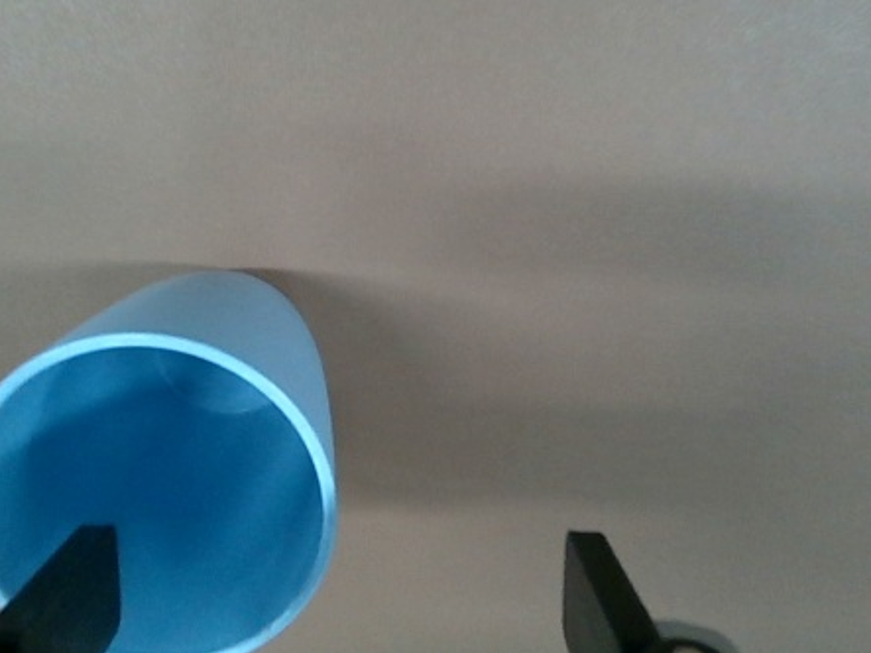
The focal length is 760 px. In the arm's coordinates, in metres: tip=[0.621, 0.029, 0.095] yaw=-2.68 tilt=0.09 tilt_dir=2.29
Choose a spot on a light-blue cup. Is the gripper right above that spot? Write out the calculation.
Light-blue cup: at (172, 423)
Where the gripper would land: (356, 384)
Error right in the picture ~ -0.061 m
Error up in the picture ~ -0.008 m
Picture right, in the arm's axes = (cos(yaw), sin(yaw)) = (cos(-2.68), sin(-2.68)) = (-0.895, -0.445)
Picture up, in the arm's axes = (-sin(yaw), cos(yaw)) = (0.445, -0.895)
Move = error right * picture right + error up * picture up = -0.061 * (-0.895, -0.445) + (-0.008) * (0.445, -0.895) = (0.051, 0.034) m
Target = tip + move = (0.621, 0.029) + (0.051, 0.034) = (0.672, 0.063) m
Distance to move = sqrt(0.051**2 + 0.034**2) = 0.061 m
Lined up (within 0.02 m)? 0.061 >= 0.02, so no
